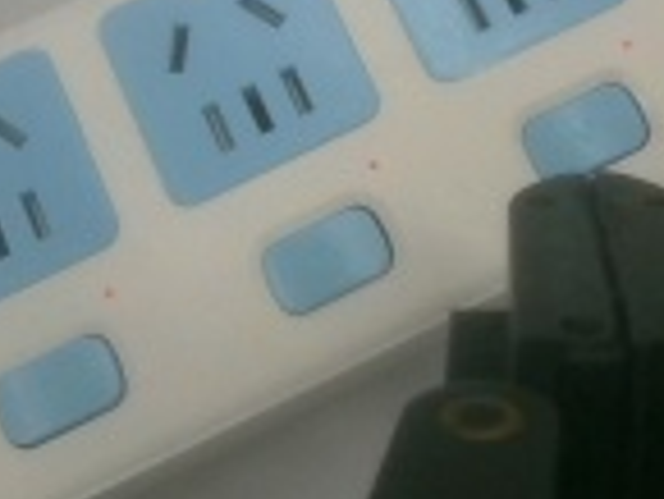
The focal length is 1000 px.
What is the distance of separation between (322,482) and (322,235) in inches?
1.86

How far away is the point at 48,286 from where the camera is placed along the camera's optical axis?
153 mm

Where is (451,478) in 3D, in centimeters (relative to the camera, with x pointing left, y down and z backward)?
(-0.8, 1.5, -6.6)

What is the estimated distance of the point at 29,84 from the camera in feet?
0.52

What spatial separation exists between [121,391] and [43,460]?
14 millimetres

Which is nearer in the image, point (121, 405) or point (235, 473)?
point (121, 405)

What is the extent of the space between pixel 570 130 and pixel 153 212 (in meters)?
0.06

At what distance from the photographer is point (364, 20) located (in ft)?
0.50

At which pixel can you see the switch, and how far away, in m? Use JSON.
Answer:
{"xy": [583, 130], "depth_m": 0.143}

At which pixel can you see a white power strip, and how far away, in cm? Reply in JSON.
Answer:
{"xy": [199, 189], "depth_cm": 15.1}

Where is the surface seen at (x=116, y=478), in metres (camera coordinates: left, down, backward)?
(0.029, 0.032, -0.148)

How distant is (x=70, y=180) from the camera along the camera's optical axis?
15.5 cm

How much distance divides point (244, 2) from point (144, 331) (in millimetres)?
51

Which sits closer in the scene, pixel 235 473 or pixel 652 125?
pixel 652 125

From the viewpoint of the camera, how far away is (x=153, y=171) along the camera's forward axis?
0.502 feet

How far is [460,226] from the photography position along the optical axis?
0.474 feet

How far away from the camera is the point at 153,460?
0.15 meters

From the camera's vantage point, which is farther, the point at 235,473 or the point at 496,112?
the point at 235,473

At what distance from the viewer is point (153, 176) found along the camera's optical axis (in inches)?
6.02
